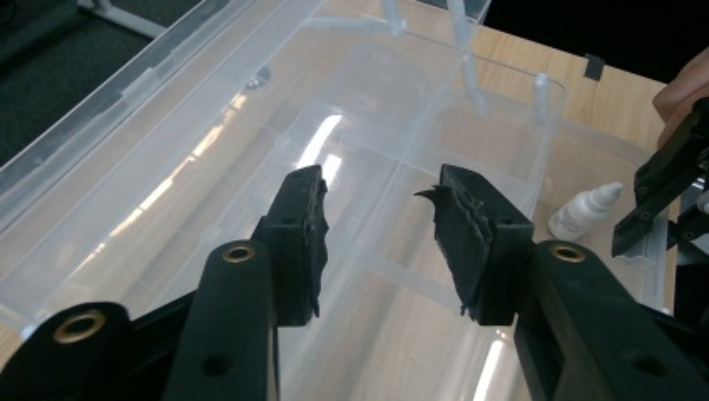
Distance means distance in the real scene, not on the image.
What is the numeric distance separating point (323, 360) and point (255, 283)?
265mm

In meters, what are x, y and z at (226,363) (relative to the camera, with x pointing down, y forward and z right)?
(0.024, 0.052, -0.018)

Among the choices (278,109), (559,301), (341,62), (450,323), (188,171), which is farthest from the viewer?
(341,62)

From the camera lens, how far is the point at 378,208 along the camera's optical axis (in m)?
0.375

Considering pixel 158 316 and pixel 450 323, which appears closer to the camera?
pixel 158 316

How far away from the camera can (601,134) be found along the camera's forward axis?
0.421 m

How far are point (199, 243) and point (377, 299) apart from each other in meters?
0.179

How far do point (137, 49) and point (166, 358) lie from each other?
169.3 centimetres

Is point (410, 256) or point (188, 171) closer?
point (410, 256)

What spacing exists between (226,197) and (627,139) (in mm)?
465

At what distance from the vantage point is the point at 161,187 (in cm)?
38.1

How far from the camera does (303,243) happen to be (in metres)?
0.080

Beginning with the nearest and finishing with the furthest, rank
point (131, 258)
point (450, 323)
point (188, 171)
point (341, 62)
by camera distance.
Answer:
point (450, 323), point (131, 258), point (188, 171), point (341, 62)

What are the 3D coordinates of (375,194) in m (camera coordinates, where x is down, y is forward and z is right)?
(-0.006, 0.383, 0.024)

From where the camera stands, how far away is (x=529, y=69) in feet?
1.575

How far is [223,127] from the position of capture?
0.423 m

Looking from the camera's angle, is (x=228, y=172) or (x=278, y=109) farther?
(x=278, y=109)

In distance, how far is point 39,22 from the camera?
1.458 meters

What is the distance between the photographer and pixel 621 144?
0.414 m

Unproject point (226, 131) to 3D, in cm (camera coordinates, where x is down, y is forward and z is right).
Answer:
(-8.0, 42.0, -14.7)

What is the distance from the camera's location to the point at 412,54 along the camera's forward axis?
0.494 meters

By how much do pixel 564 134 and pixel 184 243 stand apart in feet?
1.442

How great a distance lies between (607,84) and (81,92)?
1.566m
